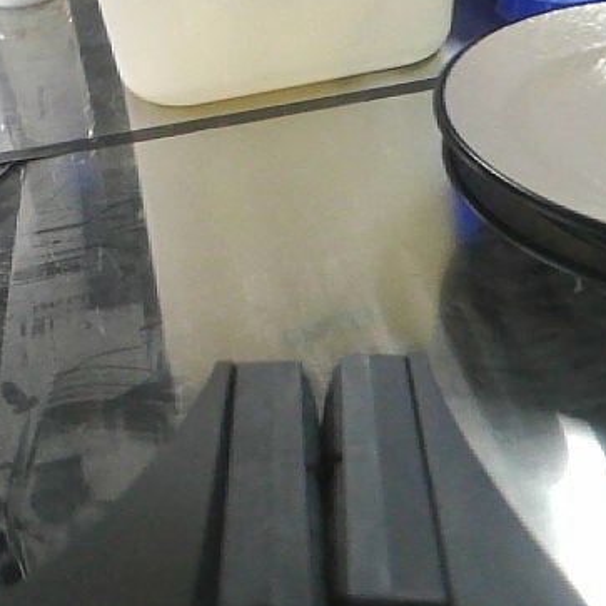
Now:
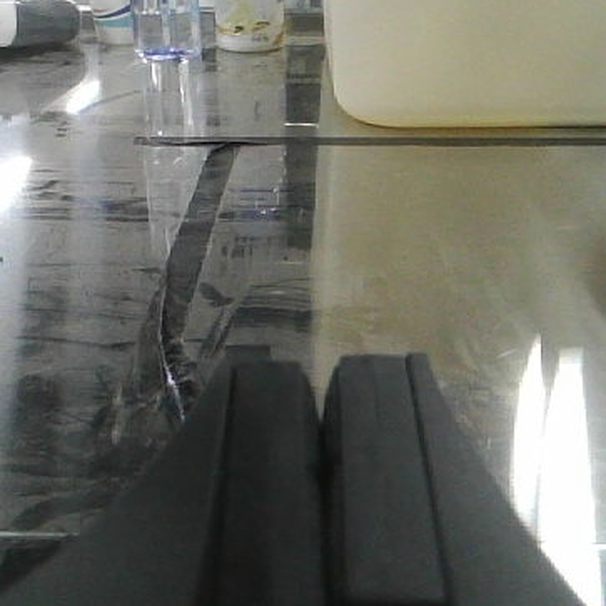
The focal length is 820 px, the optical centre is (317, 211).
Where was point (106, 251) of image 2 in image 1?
out of view
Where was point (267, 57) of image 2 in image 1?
[46, 11]
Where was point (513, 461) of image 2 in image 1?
hidden
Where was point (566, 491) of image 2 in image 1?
hidden
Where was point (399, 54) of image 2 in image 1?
[176, 36]
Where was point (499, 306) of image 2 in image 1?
[300, 347]
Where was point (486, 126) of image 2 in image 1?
[279, 89]
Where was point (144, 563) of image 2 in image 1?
on the gripper
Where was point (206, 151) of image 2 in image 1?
out of view
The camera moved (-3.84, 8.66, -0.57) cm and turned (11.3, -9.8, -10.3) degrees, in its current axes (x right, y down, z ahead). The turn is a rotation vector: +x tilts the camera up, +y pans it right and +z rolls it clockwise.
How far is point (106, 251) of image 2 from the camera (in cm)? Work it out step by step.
In image 1: out of view, so can't triangulate
Depth by eye ≈ 36.7 cm
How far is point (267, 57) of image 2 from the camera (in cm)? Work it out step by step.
In image 1: (46, 11)
Lens distortion: small
With the camera's turn undone = (46, 11) rotated by (-11.3, 9.8, 10.3) degrees = (223, 151)
Shift in y = 151 - 57 = 94 px
Pixels from centre = 151 - 211 = -60 px
Depth = (focal length · move down - pixels from centre · move ahead) / shift = (820 · 8.66 - (-60) · (-0.57)) / 94 = (7101.2 - 34.2) / 94 = 7067 / 94 = 75.2 cm
